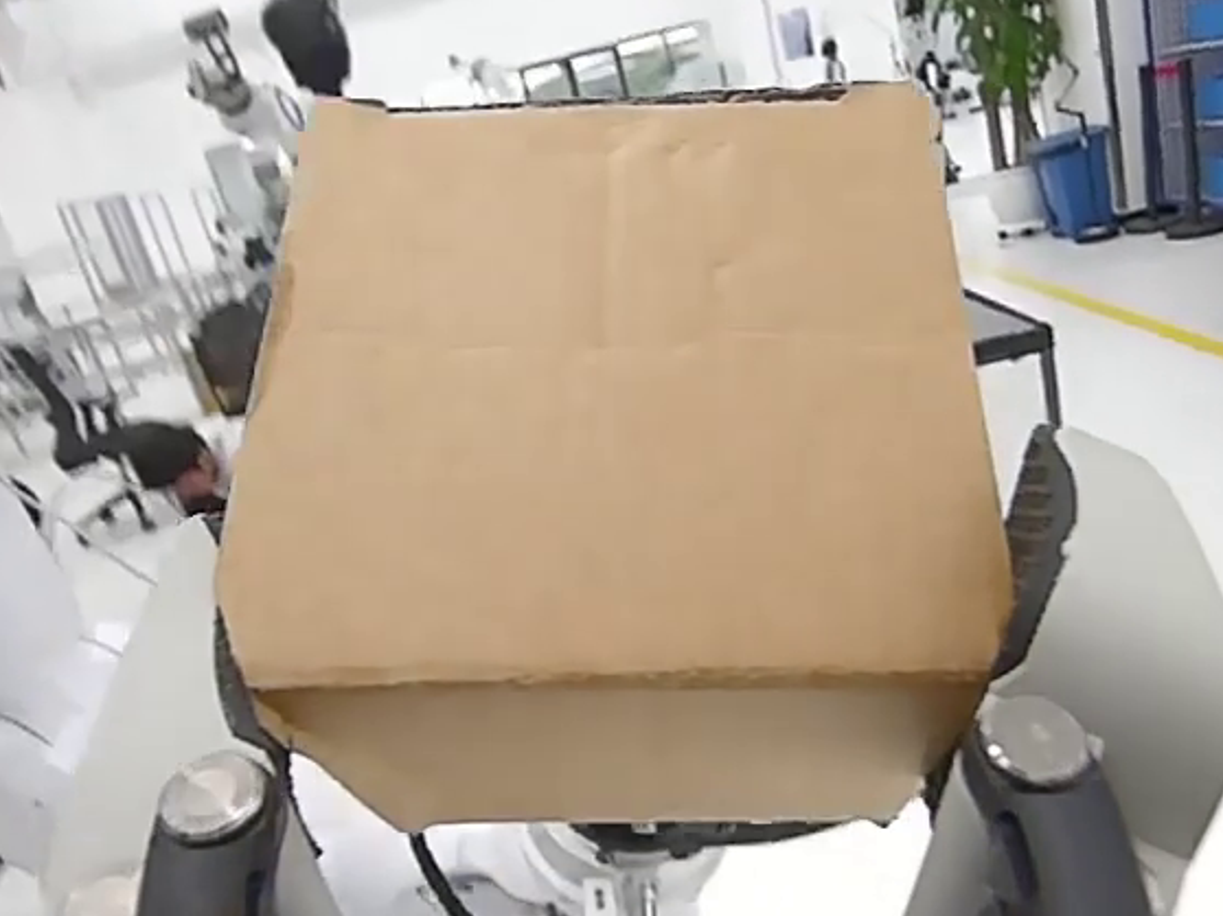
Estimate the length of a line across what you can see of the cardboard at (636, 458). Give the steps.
True span ≈ 7.4 cm
Opposite edges: (237, 472), (987, 447)
Span in pixels = √((987 − 237)² + (472 − 447)²) = 750 px
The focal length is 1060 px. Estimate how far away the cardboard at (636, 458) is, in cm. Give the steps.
Depth = focal length × true span ÷ span in pixels = 1060 × 7.4 ÷ 750 = 10.5 cm
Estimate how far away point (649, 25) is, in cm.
674.5
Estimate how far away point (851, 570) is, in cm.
9.9
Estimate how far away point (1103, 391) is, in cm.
347.7
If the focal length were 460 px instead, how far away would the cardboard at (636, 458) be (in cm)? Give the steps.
Depth = focal length × true span ÷ span in pixels = 460 × 7.4 ÷ 750 = 4.5 cm
